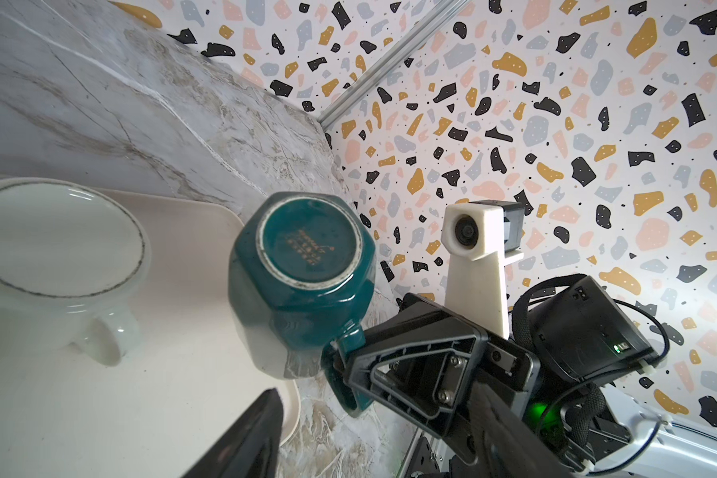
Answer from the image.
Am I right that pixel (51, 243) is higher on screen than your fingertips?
yes

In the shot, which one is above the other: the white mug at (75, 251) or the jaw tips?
the white mug at (75, 251)

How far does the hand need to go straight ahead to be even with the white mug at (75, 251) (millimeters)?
77 millimeters

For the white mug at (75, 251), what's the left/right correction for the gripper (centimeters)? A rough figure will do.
left by 18 centimeters

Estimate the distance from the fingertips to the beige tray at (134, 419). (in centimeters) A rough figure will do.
23 centimeters

